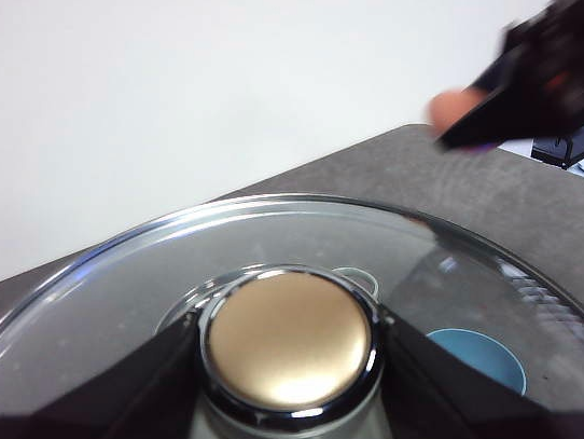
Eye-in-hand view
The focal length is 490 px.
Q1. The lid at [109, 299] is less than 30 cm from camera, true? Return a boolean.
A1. true

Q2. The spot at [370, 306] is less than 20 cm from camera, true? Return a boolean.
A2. true

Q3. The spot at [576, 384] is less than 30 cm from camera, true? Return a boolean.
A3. true

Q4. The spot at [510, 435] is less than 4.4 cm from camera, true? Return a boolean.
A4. false

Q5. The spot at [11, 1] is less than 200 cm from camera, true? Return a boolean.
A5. true

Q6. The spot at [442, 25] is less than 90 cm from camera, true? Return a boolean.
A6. false

